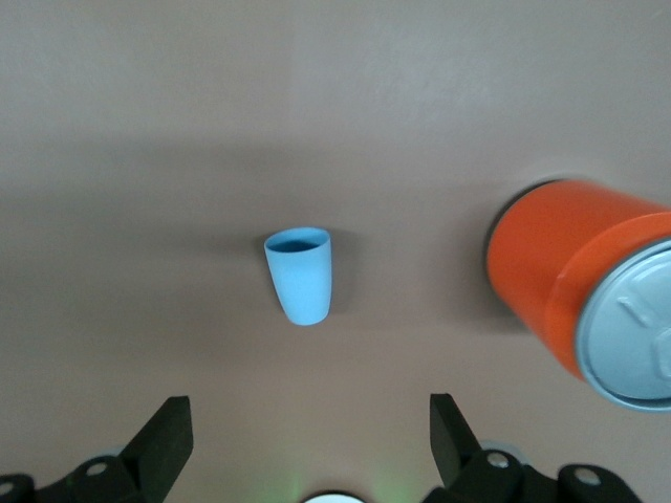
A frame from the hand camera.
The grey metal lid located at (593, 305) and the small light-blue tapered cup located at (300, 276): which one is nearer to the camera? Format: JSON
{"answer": "grey metal lid"}
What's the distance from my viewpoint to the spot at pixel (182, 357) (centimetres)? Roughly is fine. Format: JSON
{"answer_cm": 58}
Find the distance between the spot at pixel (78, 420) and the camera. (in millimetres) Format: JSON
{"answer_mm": 617}
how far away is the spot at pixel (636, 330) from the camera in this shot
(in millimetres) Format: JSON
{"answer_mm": 331}
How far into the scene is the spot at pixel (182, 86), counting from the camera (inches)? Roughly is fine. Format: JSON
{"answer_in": 18}
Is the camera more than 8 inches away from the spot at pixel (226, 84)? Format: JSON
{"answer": true}
